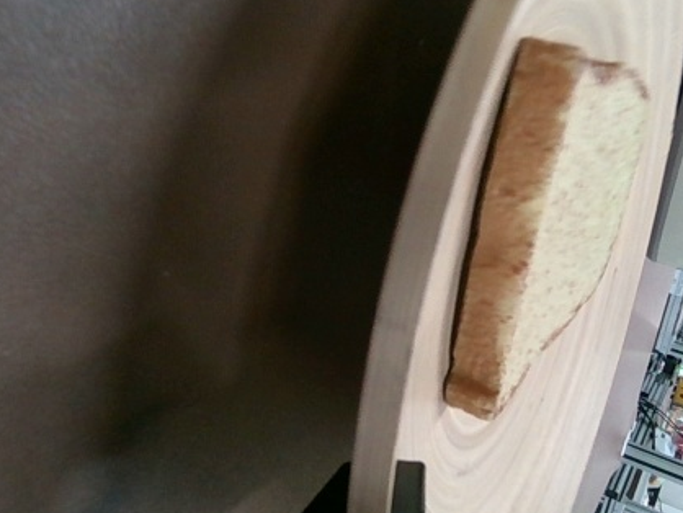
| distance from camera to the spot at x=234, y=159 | 12.5 centimetres. |
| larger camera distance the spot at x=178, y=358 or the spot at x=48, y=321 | The spot at x=178, y=358. |
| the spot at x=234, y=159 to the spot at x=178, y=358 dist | 4.0 centimetres. |
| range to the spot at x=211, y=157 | 12.0 centimetres. |
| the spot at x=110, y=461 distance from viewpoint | 11.9 centimetres. |
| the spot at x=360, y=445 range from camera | 11.3 centimetres. |
